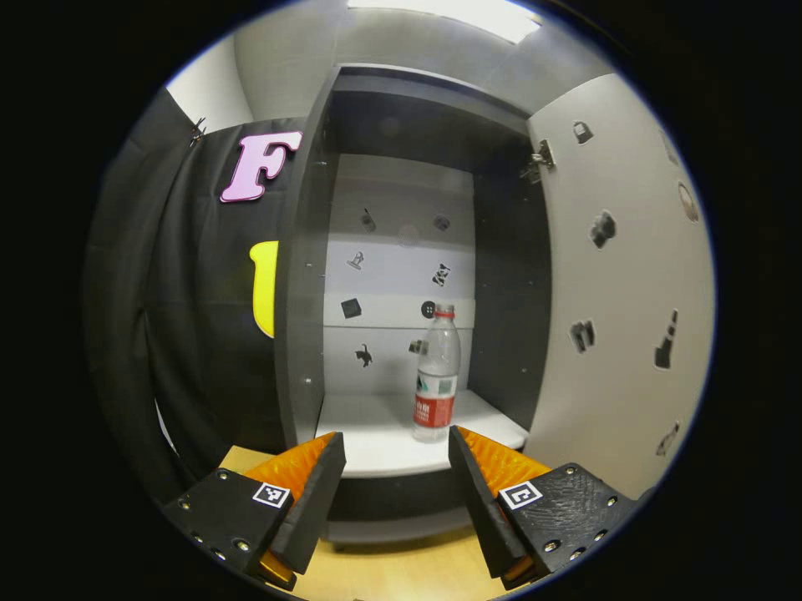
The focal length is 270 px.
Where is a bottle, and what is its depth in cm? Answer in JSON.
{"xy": [440, 345], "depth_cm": 33.1}
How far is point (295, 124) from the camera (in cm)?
72.1
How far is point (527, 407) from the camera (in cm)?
35.5
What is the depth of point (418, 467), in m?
0.274
